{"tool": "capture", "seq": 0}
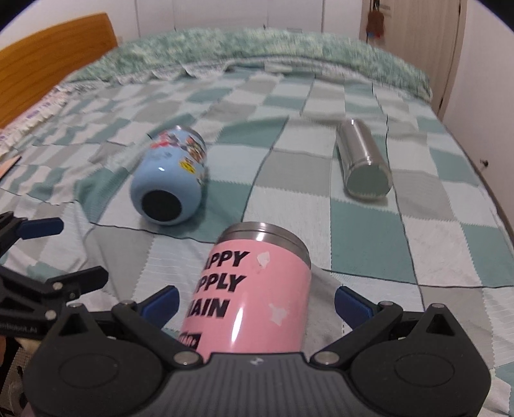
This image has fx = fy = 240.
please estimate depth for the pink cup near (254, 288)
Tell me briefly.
Roughly 12.6 cm.
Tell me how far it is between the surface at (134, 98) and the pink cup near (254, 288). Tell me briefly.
About 76.0 cm apart.
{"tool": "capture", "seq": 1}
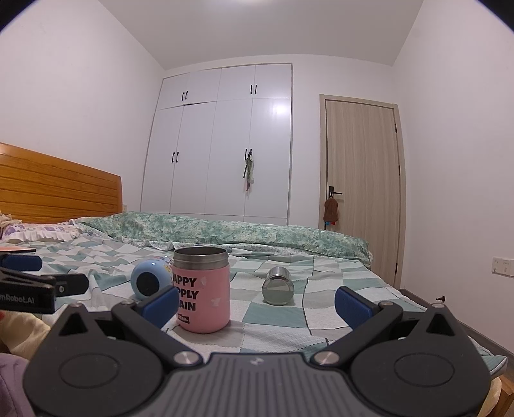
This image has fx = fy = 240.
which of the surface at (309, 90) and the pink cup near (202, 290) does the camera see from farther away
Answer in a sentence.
The surface at (309, 90) is further away.
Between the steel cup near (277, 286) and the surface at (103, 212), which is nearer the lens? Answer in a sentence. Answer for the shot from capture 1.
I'd say the steel cup near (277, 286).
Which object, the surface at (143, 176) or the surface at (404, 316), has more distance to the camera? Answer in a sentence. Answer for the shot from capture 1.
The more distant is the surface at (143, 176).
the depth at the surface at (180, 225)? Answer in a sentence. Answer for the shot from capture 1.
It's roughly 134.9 cm from the lens.
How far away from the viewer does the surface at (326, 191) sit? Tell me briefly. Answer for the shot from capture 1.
Looks like 224.4 cm.
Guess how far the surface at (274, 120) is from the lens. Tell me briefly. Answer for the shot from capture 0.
Maybe 42.8 cm.
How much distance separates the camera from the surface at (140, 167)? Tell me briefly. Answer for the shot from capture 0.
23.1 cm, roughly.
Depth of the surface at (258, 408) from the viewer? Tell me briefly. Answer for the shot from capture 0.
Maybe 3.7 cm.
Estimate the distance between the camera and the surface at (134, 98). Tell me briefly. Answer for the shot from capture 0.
Around 63.9 cm.
